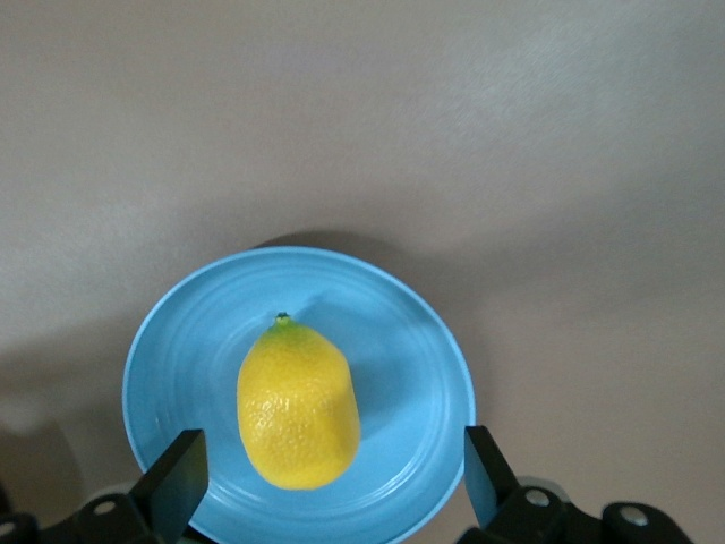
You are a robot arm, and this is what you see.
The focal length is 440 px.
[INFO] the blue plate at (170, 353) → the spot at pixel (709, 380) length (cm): 31.4
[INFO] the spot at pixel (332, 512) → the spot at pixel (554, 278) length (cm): 19.7
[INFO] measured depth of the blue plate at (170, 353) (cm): 25.1
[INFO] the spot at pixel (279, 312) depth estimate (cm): 24.9
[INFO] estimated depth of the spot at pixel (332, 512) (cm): 27.4
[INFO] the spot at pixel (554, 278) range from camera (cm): 24.5
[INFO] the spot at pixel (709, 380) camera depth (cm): 25.4
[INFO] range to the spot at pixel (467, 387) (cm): 22.9
